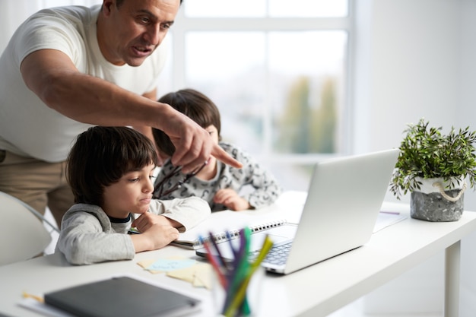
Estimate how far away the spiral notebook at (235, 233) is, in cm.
151.3
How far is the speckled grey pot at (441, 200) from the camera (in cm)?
154.8
